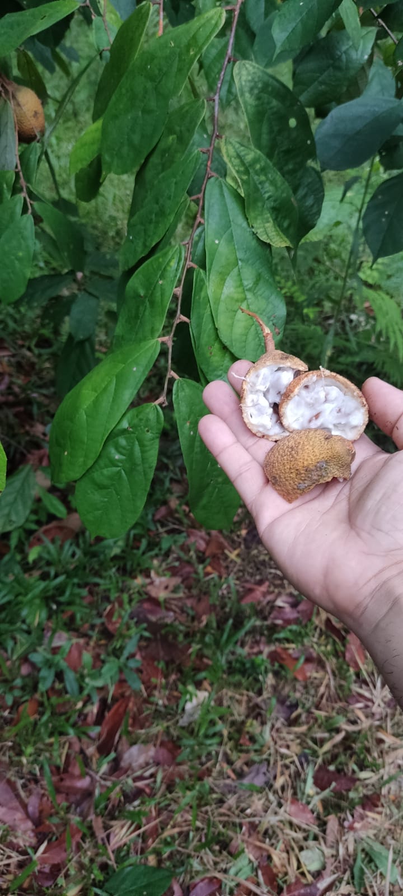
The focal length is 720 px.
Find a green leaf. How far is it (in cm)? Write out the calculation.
Location: (237, 274)
Endpoints: (216, 177), (255, 358)
Span in pixels = √((255 − 216)² + (358 − 177)²) = 185 px
True span ≈ 11.0 cm
Depth = focal length × true span ÷ span in pixels = 720 × 11.0 ÷ 185 = 42.8 cm
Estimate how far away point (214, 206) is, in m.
0.429
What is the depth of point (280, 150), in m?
0.447
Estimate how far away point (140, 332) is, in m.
0.427
